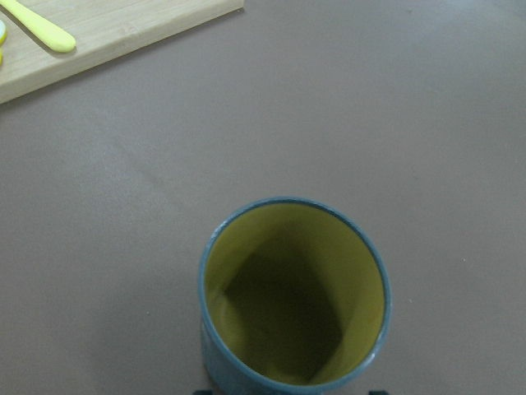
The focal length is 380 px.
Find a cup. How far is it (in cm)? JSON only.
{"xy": [294, 291], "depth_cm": 25.0}
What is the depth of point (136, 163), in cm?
29.7
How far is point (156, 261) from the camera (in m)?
0.256
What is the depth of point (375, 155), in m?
0.342
